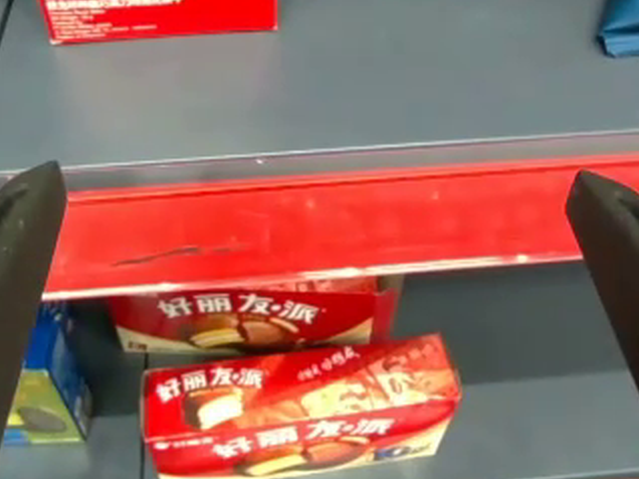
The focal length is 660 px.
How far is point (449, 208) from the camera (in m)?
0.230
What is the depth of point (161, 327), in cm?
58.7
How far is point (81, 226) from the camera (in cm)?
22.4
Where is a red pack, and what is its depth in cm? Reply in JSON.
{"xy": [288, 415], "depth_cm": 48.8}
